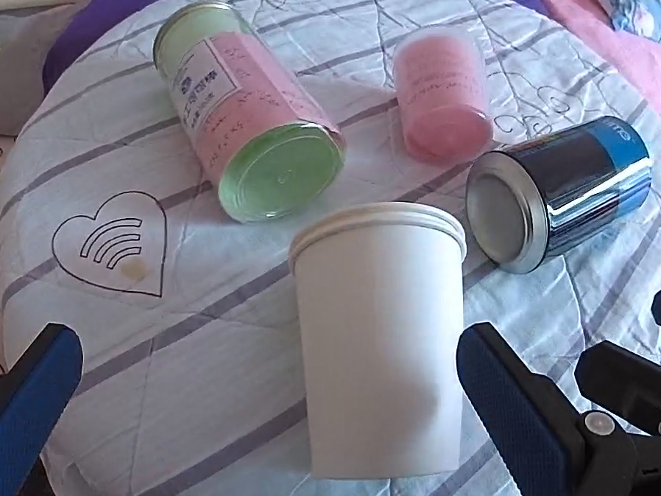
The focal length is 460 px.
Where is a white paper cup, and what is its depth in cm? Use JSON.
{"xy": [379, 338], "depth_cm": 14.0}
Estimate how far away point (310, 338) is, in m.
0.16
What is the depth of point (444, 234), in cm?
15.8
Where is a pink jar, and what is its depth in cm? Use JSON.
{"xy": [437, 95], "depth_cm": 23.6}
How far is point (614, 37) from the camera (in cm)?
70.8
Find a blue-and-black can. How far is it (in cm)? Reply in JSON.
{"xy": [562, 191], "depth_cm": 18.1}
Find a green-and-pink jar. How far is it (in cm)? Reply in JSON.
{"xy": [246, 117], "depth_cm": 19.9}
